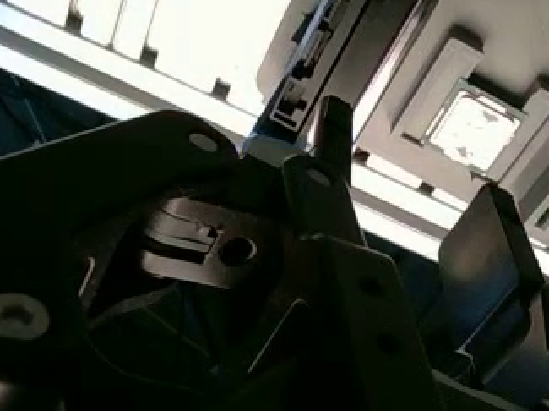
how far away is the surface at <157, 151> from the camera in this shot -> 4.0 inches.
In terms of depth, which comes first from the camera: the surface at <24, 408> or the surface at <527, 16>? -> The surface at <24, 408>.
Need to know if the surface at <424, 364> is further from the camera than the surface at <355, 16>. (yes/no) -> No.
